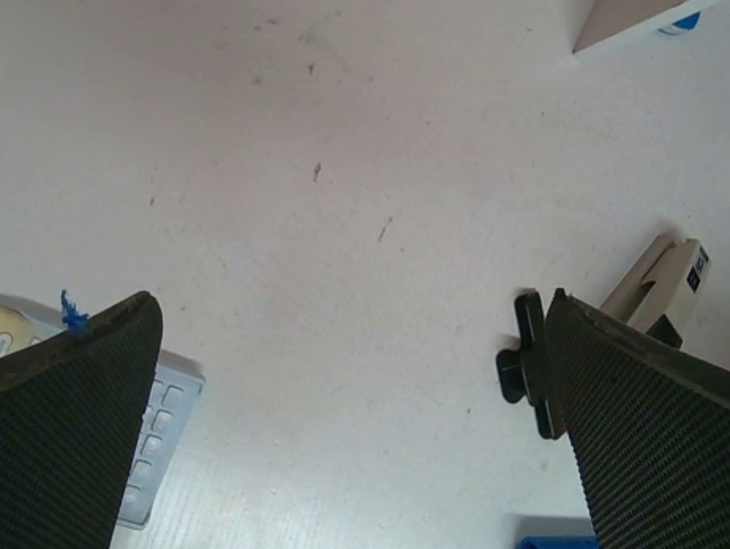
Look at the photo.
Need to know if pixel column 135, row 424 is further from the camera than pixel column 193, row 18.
no
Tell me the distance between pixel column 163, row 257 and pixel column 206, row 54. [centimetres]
approximately 11.7 centimeters
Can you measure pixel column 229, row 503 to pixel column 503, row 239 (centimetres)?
approximately 23.9 centimeters
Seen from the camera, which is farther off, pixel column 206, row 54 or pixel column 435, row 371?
pixel column 435, row 371
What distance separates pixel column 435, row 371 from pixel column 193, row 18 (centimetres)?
approximately 25.8 centimeters
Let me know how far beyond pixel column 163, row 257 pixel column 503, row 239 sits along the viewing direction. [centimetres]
approximately 8.9 centimeters
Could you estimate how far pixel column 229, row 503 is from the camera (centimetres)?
approximately 35.1 centimeters
